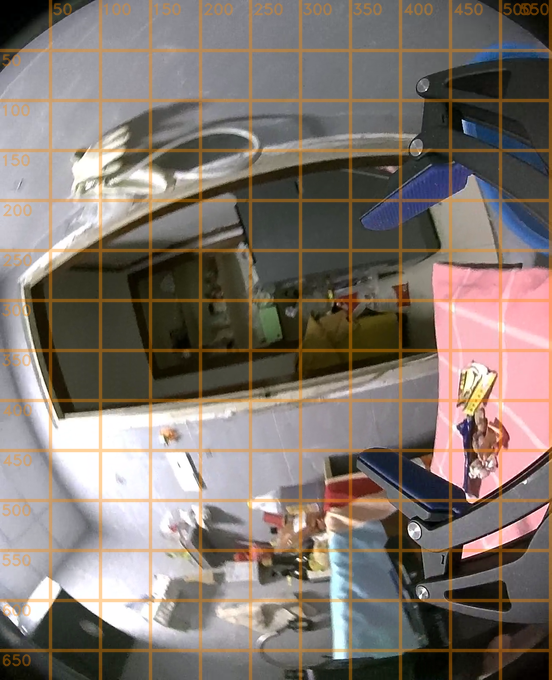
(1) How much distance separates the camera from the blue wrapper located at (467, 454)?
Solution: 11.0 inches
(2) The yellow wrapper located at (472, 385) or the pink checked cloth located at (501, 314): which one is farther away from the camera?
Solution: the yellow wrapper
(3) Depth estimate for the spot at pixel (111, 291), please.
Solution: 68.6 inches
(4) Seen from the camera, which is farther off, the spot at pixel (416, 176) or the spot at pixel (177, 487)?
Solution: the spot at pixel (177, 487)
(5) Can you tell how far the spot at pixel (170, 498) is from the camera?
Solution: 34.3 inches
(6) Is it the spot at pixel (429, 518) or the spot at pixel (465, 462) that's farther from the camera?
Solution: the spot at pixel (465, 462)
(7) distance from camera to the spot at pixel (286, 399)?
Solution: 30.2 inches
